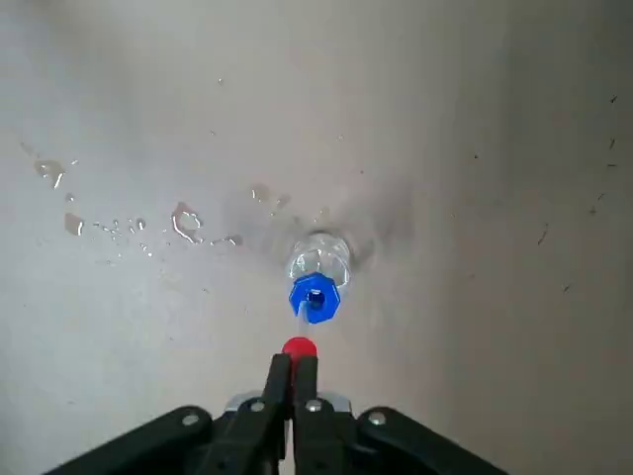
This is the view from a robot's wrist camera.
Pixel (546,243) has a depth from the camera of 356 millimeters.
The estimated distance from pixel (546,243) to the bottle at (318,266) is 223 millimeters.
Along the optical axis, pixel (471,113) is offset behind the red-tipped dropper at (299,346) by 174 millimeters.
